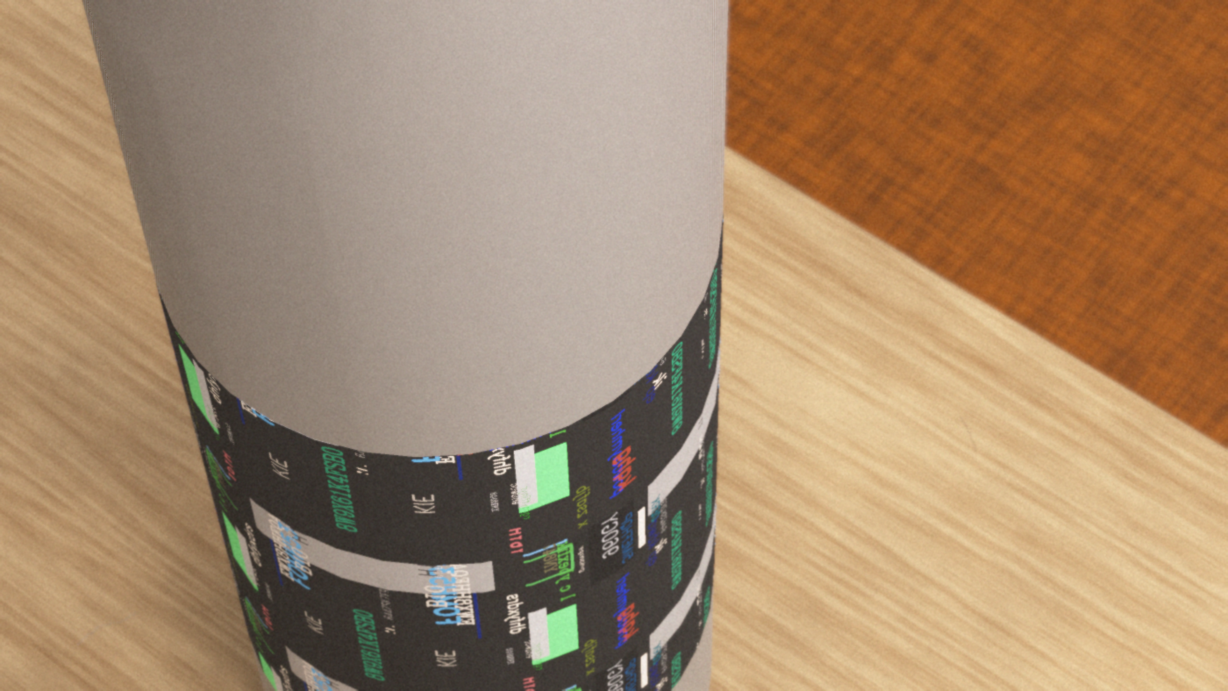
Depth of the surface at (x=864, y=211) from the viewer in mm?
1383
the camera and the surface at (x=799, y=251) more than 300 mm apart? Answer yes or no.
yes
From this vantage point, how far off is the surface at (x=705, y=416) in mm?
474
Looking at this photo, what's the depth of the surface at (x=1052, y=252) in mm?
1368
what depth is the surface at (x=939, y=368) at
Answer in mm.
617
